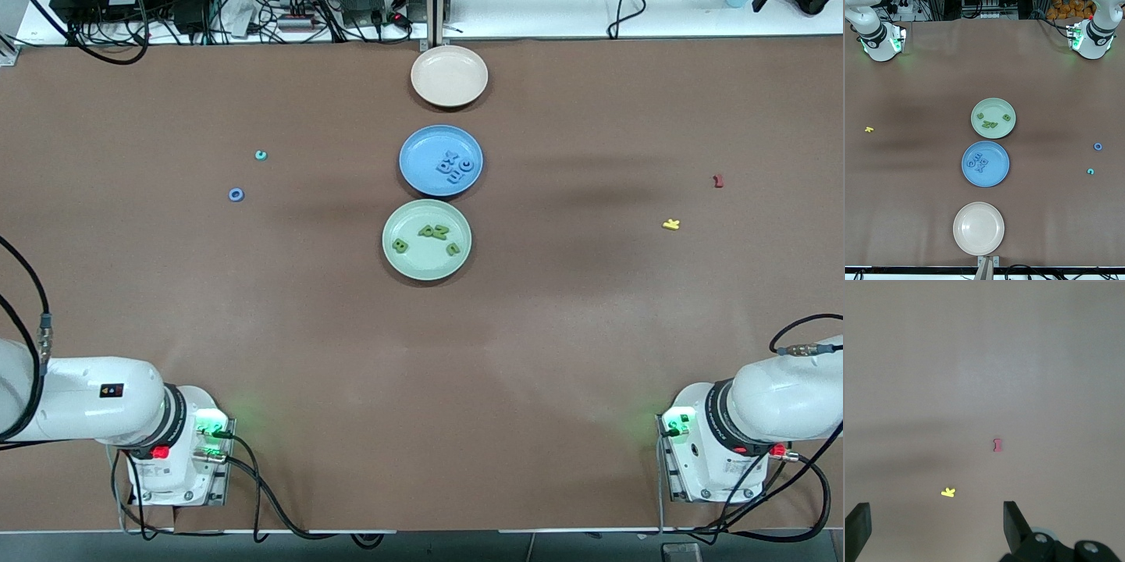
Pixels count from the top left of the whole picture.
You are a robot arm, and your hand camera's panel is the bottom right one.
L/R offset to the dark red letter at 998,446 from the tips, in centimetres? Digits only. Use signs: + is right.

+13.1

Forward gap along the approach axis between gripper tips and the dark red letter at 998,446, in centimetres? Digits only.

40.7

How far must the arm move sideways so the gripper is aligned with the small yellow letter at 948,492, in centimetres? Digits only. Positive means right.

+0.5

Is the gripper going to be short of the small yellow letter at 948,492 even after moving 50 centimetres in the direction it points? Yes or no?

no

